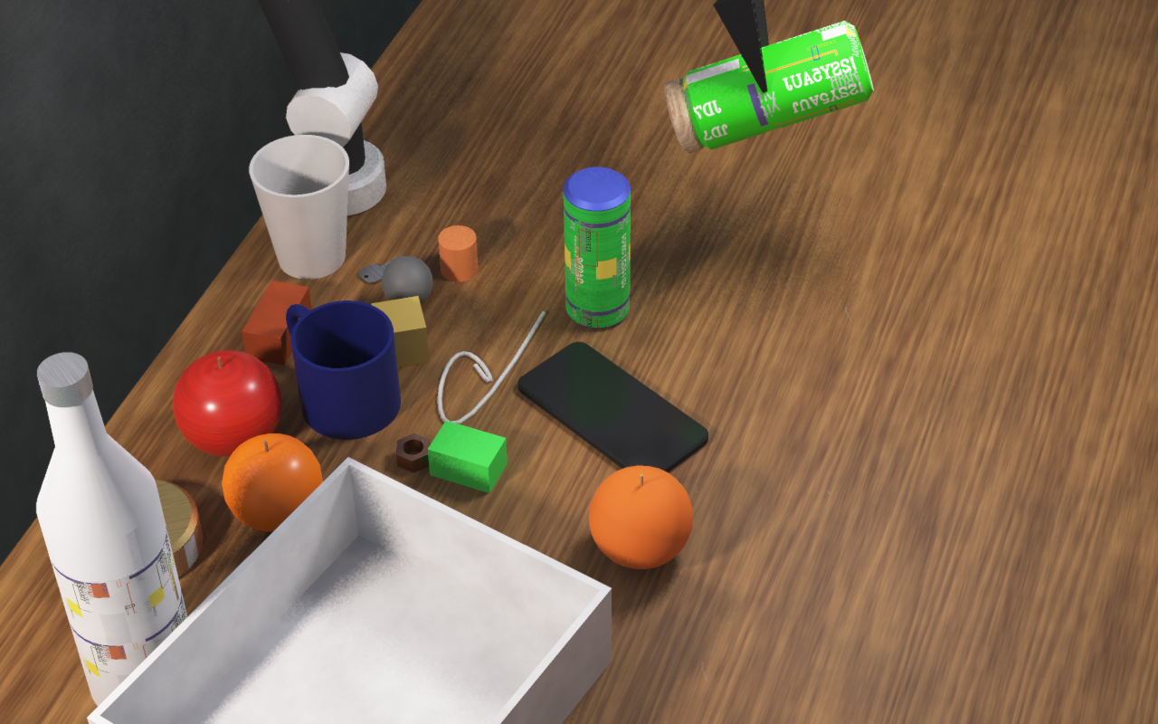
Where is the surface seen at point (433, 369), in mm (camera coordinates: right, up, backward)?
(-117, -6, -1626)

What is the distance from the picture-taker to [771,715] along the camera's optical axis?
1.38 metres

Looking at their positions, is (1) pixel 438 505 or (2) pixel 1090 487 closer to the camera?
(1) pixel 438 505

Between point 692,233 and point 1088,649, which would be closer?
point 1088,649

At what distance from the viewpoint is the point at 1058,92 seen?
6.174ft

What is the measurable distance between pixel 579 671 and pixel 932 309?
0.49 m

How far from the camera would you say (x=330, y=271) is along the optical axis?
170.9cm

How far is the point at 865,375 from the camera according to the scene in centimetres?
161.5

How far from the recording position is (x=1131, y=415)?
1579 mm

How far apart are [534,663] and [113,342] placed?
970 mm

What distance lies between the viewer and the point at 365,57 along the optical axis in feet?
8.84

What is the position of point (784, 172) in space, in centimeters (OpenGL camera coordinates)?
(18.5, 17.0, -180.2)

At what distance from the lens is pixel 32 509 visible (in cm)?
213.4

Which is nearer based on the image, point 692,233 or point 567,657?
point 567,657

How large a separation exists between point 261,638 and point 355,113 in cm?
49.0

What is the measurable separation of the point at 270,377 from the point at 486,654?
0.29m

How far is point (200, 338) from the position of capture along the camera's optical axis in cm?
165.5
